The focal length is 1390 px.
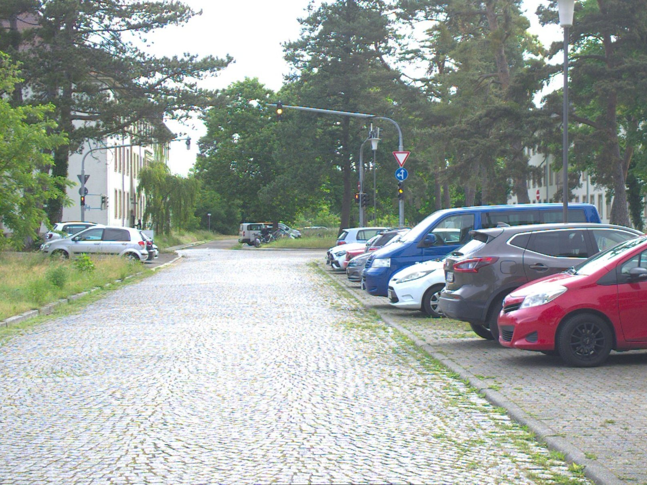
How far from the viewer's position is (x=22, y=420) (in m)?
10.9

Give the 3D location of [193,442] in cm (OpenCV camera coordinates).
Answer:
(-90, 137, 956)

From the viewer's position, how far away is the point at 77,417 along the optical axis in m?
10.9

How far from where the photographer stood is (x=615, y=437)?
10.3 meters

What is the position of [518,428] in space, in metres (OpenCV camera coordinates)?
(1.55, 1.46, 10.96)

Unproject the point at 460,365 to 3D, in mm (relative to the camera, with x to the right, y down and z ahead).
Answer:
(1555, 1382, 15700)

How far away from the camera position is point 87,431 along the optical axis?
1018 centimetres

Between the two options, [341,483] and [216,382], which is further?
[216,382]

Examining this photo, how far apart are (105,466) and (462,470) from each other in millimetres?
2267

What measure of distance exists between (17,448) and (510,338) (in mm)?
7876

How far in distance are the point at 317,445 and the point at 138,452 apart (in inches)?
47.7

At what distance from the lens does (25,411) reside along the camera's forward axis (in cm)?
1143

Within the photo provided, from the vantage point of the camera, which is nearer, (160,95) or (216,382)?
(216,382)

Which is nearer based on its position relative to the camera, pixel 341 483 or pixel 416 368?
pixel 341 483

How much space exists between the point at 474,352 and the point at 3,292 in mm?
11710

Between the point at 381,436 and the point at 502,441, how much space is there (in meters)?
0.92

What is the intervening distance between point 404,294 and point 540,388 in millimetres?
11146

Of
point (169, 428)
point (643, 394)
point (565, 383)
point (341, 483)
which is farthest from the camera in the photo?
point (565, 383)

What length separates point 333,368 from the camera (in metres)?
14.8

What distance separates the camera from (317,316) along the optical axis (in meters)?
23.5

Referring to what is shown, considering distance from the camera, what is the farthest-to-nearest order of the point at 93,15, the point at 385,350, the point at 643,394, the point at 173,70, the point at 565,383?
1. the point at 173,70
2. the point at 93,15
3. the point at 385,350
4. the point at 565,383
5. the point at 643,394

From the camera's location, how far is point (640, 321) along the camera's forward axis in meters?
15.0

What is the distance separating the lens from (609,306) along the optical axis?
49.1 feet
